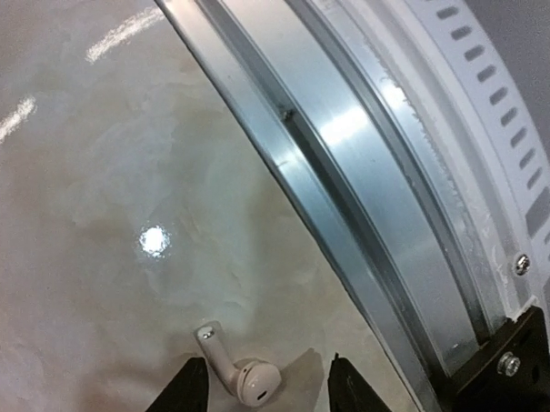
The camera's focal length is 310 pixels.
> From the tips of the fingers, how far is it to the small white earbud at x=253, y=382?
0.010 m
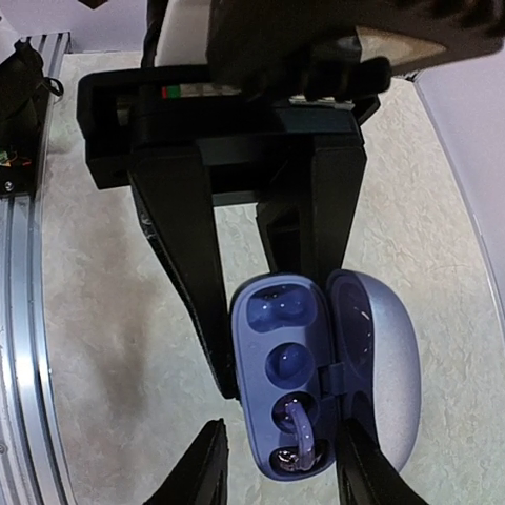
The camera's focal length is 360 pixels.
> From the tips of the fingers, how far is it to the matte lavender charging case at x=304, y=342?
0.029 m
